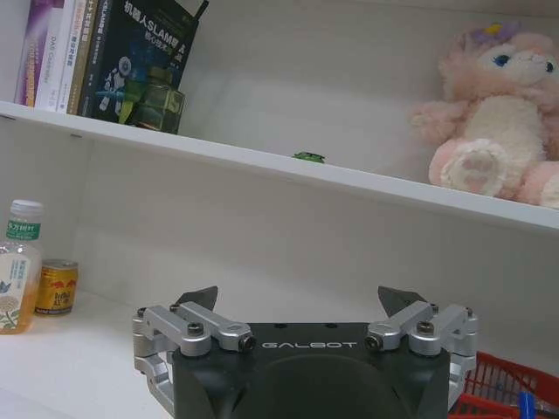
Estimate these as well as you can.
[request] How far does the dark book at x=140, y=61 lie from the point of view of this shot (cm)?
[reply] 59.1 cm
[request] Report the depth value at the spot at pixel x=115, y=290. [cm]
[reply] 73.6 cm
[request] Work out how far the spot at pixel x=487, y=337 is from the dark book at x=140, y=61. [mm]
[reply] 754 mm
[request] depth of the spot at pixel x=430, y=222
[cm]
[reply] 59.0 cm
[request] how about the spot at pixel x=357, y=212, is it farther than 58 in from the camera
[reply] no
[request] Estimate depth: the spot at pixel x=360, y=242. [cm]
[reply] 61.7 cm
